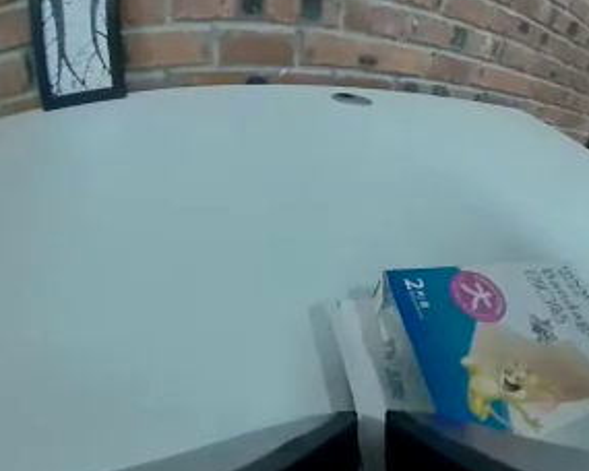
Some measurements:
What's the camera depth reading for the carton located at (499, 356), in metres?
Answer: 0.116 meters
What depth would a depth sensor at the camera report for the point at (482, 46), in metres?
Answer: 0.512 meters
Any idea how far the point at (414, 399) is from the carton located at (499, 356), in metres?
Answer: 0.046 meters
Give me the range from the camera to the point at (397, 143). (Unit: metres)
Answer: 0.323 meters
Between the point at (416, 263) and the point at (205, 346), how far is it, in metres?
Answer: 0.126 meters
